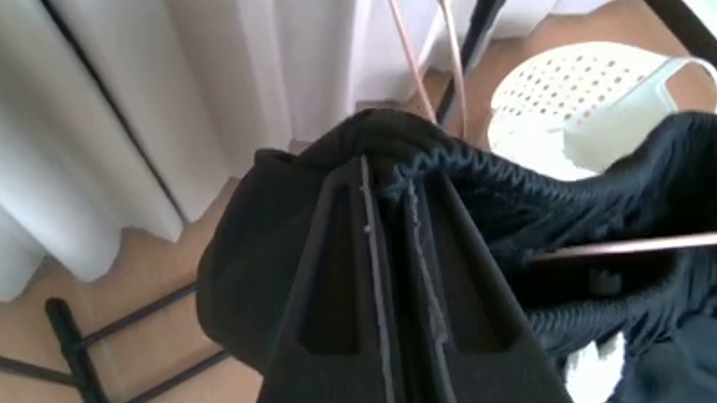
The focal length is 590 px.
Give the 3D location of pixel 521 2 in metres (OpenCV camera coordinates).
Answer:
(0.375, -0.460, 1.366)

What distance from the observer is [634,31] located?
1620mm

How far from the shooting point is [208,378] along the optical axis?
123.1cm

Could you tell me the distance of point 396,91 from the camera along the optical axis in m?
1.43

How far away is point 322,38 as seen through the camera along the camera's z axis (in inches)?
40.62

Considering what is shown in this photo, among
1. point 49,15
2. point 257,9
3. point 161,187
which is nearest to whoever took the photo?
point 49,15

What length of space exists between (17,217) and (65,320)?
416 mm

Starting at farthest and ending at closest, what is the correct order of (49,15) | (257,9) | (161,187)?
1. (161,187)
2. (257,9)
3. (49,15)

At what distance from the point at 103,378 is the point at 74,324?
133 mm

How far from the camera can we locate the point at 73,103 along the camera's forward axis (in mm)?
799

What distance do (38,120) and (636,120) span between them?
115.9 centimetres

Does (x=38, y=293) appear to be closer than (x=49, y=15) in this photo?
No

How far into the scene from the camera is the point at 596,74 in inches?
49.98

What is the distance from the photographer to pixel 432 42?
4.210ft

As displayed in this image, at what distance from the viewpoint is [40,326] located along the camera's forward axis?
1.23 metres

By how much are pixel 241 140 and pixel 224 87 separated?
196 mm

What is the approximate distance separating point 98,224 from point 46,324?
0.966 feet

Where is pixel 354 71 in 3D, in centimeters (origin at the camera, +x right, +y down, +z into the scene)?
(-0.8, -26.0, 117.5)

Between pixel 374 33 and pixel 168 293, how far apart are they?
2.312 ft

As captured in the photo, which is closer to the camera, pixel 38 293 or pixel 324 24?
pixel 324 24

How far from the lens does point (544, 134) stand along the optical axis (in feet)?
4.53

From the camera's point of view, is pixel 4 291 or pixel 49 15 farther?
pixel 4 291

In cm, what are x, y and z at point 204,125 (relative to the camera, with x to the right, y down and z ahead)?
(-29.6, -14.6, 112.1)
